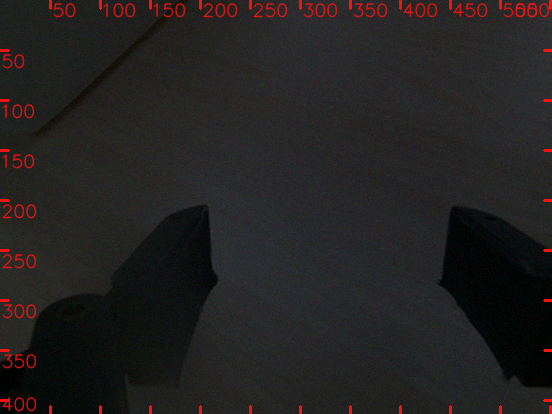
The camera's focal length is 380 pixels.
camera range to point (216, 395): 14.8 centimeters.
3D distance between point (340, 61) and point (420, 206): 10.5 centimeters.
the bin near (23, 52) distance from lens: 20.1 centimeters.
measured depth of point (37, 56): 20.7 centimeters.
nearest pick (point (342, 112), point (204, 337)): Point (204, 337).
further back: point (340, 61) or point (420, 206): Point (340, 61).
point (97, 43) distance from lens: 23.2 centimeters.
